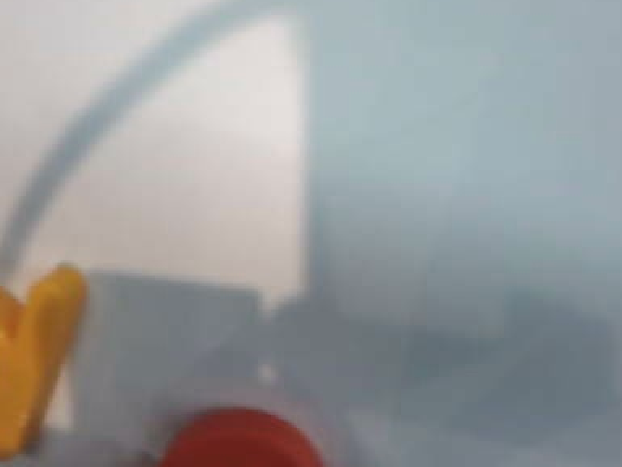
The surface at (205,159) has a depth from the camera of 8.9 cm.
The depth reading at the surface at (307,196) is 8.8 cm.
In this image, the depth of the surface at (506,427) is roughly 9.1 cm.
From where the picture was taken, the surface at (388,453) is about 9.6 cm away.
